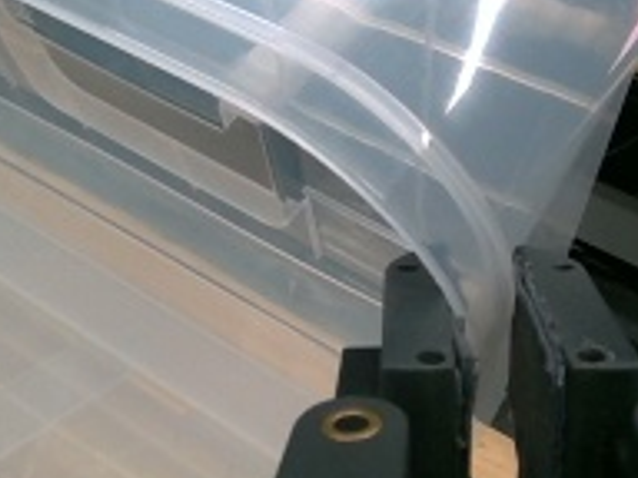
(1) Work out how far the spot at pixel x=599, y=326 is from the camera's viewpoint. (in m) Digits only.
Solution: 0.081
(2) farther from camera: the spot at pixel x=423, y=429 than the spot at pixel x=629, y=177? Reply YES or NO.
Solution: NO
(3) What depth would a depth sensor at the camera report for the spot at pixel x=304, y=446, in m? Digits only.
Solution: 0.068
